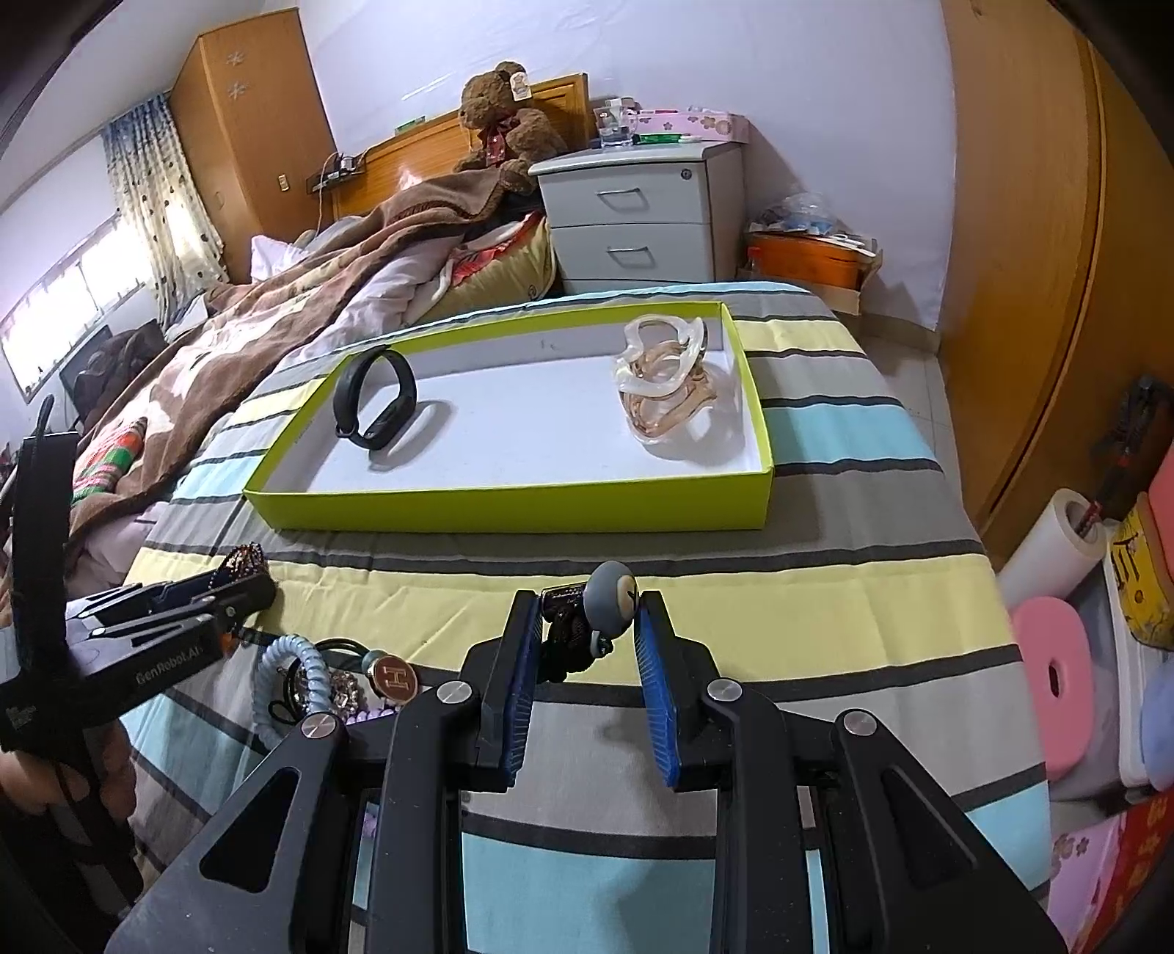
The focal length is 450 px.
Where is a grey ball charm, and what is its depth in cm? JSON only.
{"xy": [609, 595], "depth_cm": 11.1}
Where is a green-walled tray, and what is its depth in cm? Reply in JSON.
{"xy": [513, 507], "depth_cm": 18.0}
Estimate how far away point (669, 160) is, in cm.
70.5
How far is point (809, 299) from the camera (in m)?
0.311
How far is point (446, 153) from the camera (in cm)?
128.1
